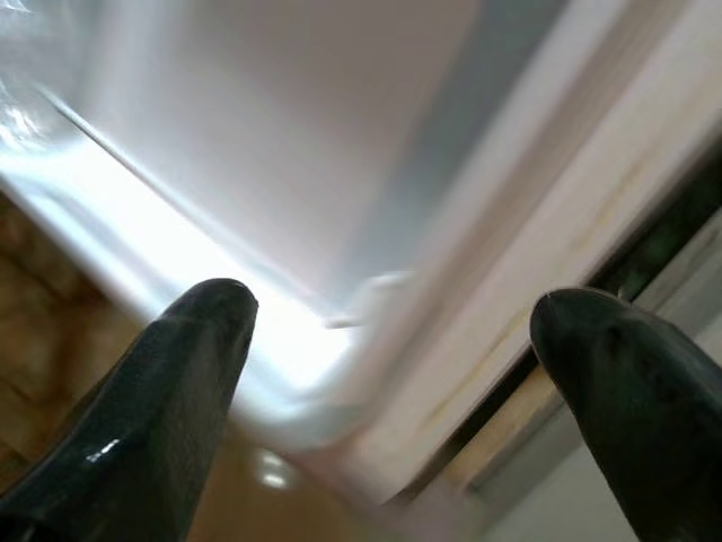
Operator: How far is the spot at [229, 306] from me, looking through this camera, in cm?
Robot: 8.9 centimetres
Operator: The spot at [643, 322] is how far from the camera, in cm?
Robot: 7.4 centimetres
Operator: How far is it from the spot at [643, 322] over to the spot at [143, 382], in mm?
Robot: 77 millimetres
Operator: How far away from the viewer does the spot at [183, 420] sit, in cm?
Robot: 6.5 centimetres
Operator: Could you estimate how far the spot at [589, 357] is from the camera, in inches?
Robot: 3.3 inches
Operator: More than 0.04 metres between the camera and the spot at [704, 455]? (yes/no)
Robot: Yes
